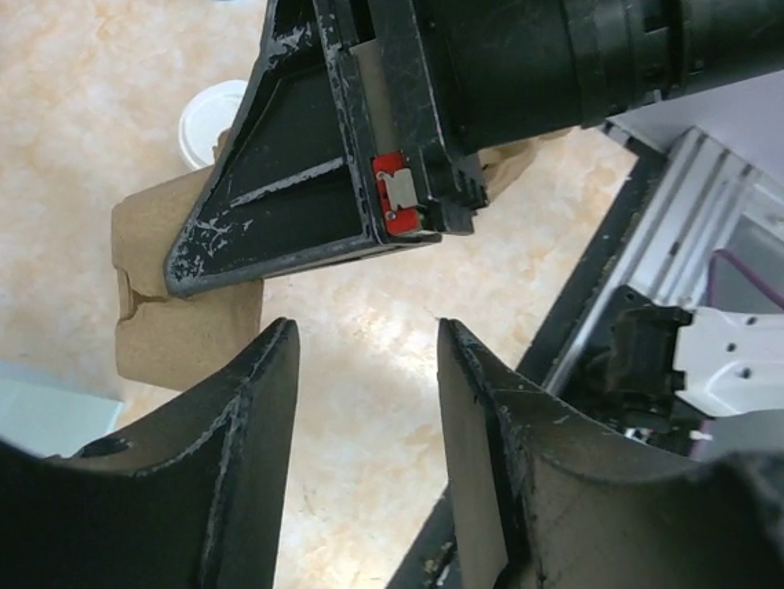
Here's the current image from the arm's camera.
| sideways alignment to the white lid at 208,113 | 124 millimeters left |
| fingertips to the white lid at 208,113 along approach axis | 303 millimeters |
